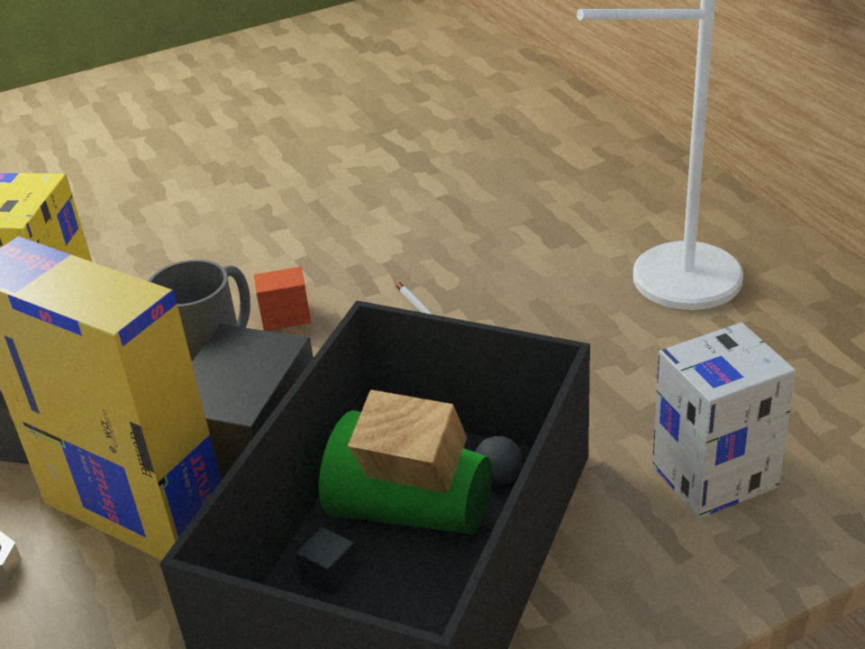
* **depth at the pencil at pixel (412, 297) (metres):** 1.16
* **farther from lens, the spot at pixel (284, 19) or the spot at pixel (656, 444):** spot at pixel (284, 19)
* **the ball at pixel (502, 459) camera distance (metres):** 0.92
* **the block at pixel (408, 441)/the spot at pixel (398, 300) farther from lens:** spot at pixel (398, 300)
